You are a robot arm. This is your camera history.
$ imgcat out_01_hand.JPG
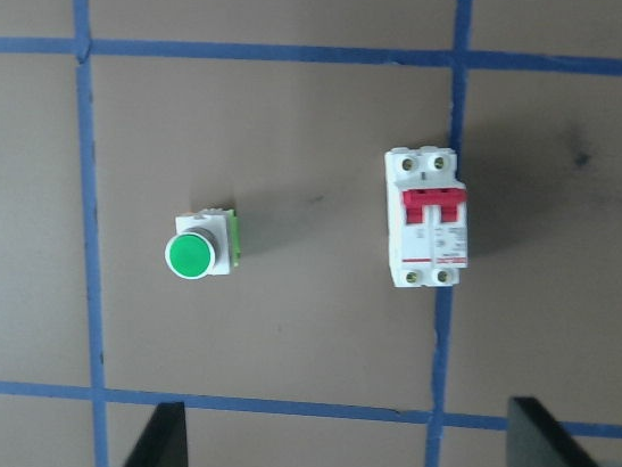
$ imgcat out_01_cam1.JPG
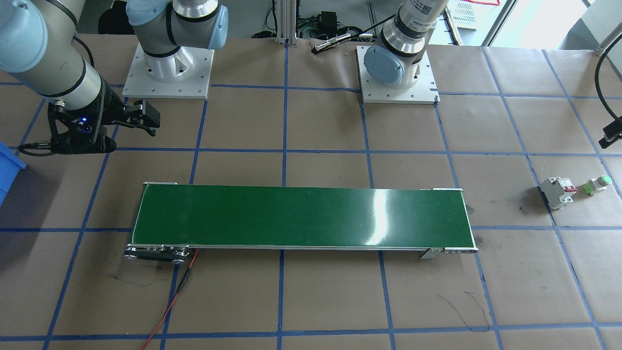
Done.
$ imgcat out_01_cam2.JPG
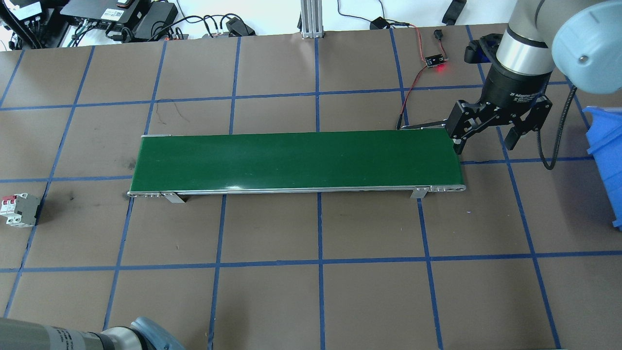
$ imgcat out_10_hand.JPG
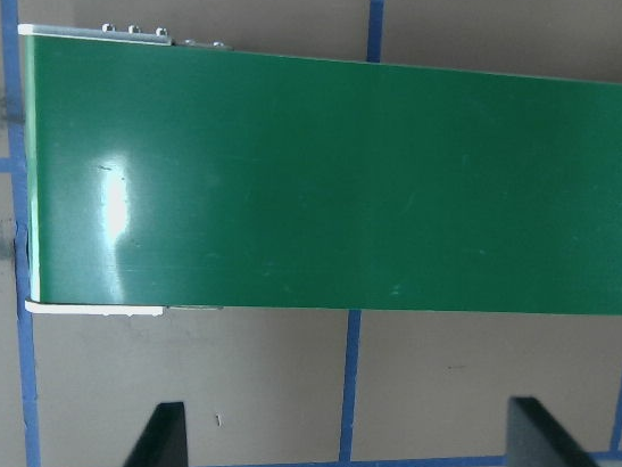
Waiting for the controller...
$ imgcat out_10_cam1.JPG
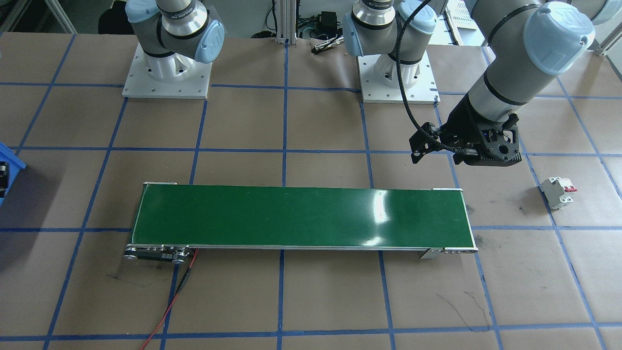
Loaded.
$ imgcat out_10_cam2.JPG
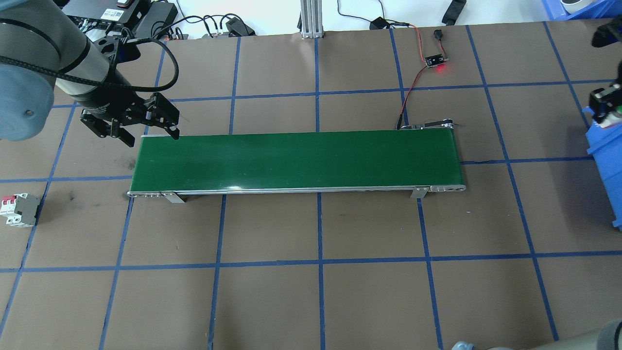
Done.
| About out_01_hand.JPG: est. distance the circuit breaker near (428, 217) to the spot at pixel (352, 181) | 6 cm |
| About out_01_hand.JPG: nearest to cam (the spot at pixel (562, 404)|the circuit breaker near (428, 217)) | The circuit breaker near (428, 217) |
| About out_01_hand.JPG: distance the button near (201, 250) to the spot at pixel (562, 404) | 26 cm |
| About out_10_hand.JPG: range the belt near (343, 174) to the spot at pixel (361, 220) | 3 cm |
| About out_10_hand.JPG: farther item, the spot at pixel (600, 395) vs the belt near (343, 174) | The spot at pixel (600, 395) |
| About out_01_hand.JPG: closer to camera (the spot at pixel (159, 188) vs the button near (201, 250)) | The button near (201, 250) |
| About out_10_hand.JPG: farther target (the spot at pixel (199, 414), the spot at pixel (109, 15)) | The spot at pixel (199, 414) |
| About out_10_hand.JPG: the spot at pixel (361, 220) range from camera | 32 cm |
